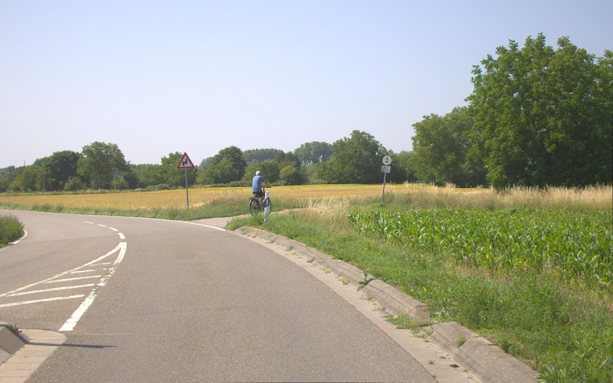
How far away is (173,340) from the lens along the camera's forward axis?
10.1 meters

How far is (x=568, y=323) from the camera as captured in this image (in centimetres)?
999

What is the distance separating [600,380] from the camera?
7.03m

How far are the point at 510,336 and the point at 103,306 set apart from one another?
226 inches

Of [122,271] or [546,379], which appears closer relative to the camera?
[546,379]

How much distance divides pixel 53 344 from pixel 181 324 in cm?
170

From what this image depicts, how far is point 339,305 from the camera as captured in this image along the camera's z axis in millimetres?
12859

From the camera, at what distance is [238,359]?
9.06 meters

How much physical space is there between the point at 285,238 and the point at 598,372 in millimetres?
18485

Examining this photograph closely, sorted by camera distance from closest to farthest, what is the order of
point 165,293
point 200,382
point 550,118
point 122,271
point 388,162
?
point 200,382 → point 165,293 → point 122,271 → point 388,162 → point 550,118

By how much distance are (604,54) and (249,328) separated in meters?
64.1

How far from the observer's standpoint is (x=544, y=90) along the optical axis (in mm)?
66659

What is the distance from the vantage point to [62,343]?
32.2ft

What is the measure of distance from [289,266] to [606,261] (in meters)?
5.20

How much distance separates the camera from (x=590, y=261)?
18.7 m

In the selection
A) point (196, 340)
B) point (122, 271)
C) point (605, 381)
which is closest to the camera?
point (605, 381)

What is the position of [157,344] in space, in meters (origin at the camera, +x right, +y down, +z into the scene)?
(-1.33, 1.41, 9.87)

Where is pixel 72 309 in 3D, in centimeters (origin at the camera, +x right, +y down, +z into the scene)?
(-266, 139, 1256)

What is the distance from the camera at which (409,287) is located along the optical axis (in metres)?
13.5

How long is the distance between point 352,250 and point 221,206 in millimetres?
26946

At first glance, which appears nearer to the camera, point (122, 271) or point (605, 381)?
point (605, 381)

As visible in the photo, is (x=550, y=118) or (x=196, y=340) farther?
(x=550, y=118)

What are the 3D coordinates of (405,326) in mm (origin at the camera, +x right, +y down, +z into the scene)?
(1016, 1389, 11032)
